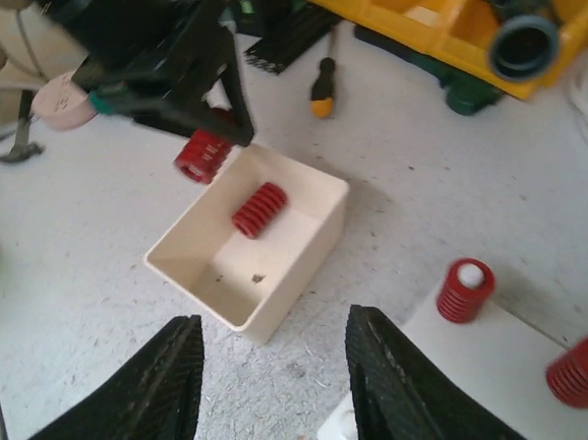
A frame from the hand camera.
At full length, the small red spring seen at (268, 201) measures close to 56mm.
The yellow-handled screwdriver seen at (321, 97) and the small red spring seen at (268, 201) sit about 154mm from each other.
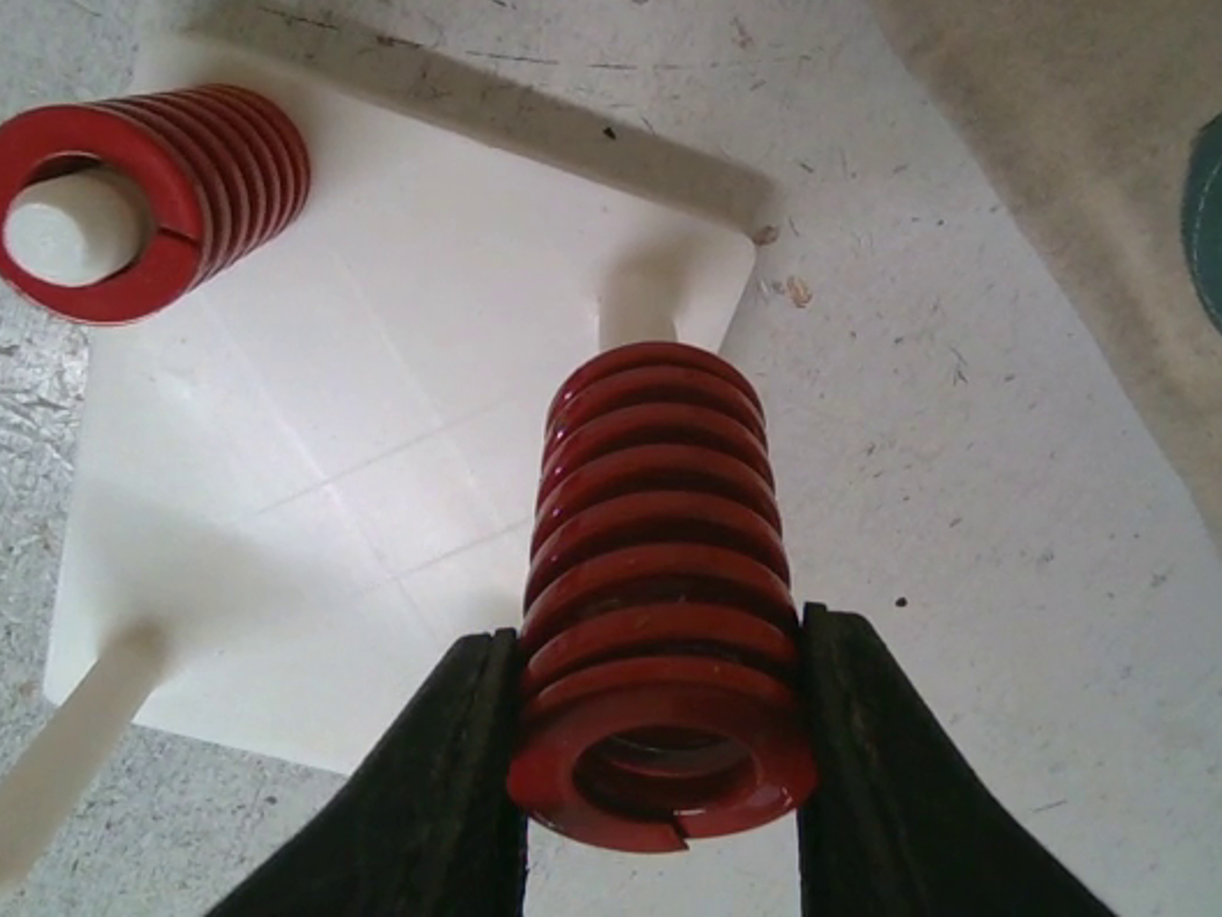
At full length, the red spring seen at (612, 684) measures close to 57mm.
